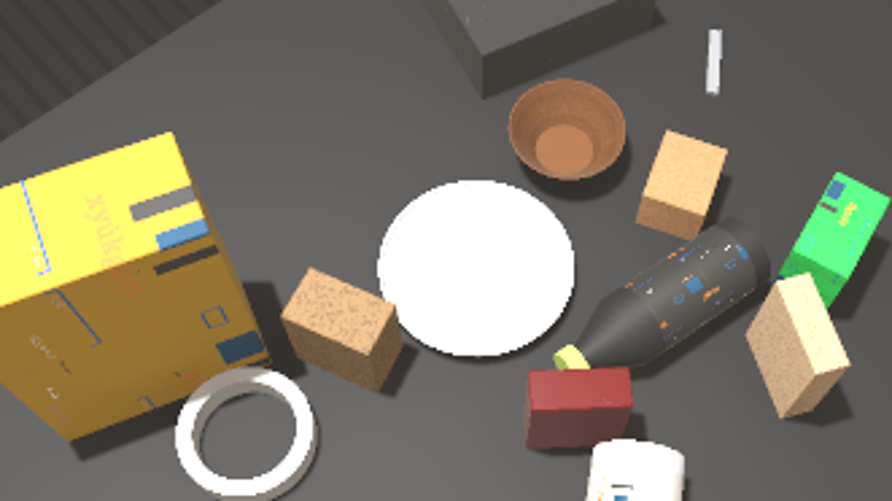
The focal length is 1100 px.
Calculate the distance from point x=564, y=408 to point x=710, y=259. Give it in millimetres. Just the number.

175

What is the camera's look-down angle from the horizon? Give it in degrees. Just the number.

63

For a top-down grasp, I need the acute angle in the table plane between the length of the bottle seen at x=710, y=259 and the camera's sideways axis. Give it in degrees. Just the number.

34

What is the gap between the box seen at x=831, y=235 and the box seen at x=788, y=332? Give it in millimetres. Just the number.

25

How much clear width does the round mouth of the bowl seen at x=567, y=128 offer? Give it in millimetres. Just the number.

93

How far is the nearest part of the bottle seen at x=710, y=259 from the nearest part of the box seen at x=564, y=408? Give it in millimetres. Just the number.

9

